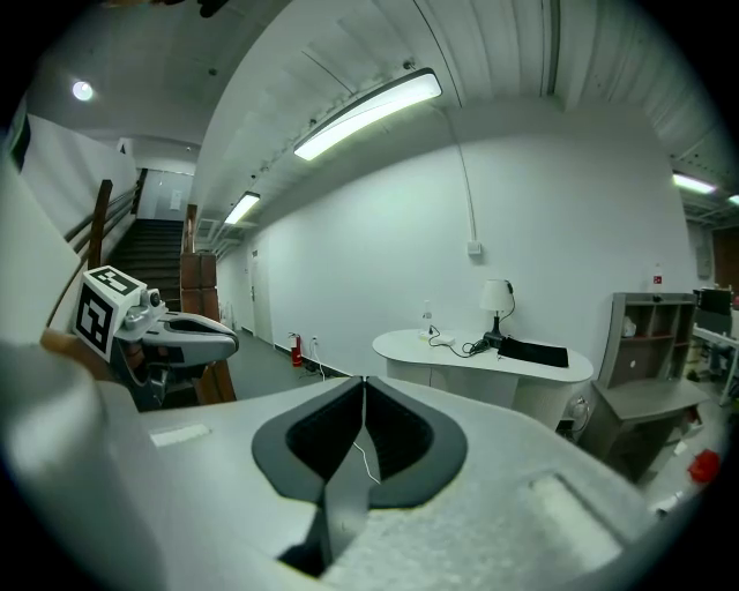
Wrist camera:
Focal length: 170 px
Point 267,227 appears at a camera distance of 278.1 centimetres.
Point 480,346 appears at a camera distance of 81.1 centimetres.
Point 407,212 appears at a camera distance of 133.3 centimetres.
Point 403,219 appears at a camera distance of 135.6 centimetres.
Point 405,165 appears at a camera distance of 128.3 centimetres.
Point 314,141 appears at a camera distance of 106.5 centimetres.
